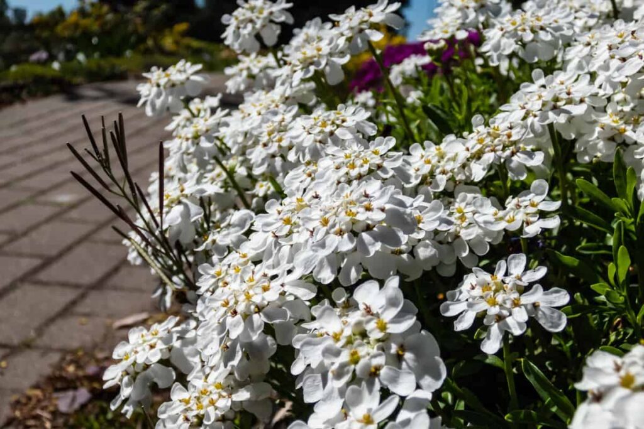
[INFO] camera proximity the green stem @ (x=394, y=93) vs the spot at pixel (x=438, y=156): the spot at pixel (x=438, y=156)
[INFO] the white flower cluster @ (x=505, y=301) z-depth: 325 mm
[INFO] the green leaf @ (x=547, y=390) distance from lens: 323 mm
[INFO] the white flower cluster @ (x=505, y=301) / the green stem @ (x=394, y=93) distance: 147 mm
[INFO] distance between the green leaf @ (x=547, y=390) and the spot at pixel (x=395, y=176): 89 mm
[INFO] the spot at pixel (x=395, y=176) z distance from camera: 364 mm
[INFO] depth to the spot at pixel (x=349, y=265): 334 mm
